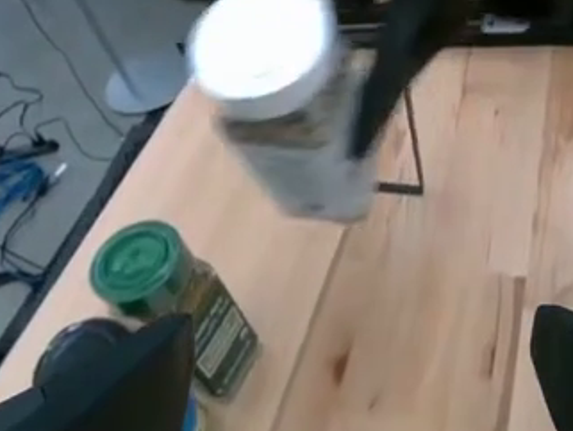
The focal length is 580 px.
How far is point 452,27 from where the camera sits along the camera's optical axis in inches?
9.53

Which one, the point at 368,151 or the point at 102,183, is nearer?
the point at 368,151

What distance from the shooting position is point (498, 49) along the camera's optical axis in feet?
2.272

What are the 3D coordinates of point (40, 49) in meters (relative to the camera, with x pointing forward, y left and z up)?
(2.758, 1.138, 0.767)

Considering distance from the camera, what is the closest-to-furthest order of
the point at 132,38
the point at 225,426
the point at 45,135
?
the point at 225,426
the point at 45,135
the point at 132,38

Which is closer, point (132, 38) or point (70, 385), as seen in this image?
point (70, 385)

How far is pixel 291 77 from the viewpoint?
0.574ft

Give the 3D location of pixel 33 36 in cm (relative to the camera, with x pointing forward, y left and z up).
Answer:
(286.4, 121.5, 85.6)

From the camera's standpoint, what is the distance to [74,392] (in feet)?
0.239

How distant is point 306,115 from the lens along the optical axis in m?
0.194

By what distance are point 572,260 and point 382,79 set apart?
13.75 inches

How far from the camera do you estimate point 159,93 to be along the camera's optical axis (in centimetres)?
220.7

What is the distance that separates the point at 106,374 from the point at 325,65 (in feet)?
0.433

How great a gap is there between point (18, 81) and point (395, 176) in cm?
244.3

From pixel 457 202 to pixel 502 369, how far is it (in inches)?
6.99

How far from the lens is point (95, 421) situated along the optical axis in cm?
7.0

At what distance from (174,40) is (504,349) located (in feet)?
7.463

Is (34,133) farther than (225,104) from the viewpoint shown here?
Yes

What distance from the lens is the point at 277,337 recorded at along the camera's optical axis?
1.120 ft

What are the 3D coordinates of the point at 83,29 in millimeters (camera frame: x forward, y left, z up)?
(2764, 942, 861)

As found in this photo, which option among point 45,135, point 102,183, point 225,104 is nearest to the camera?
point 225,104

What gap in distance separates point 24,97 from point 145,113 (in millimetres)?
673

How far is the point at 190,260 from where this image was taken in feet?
0.880
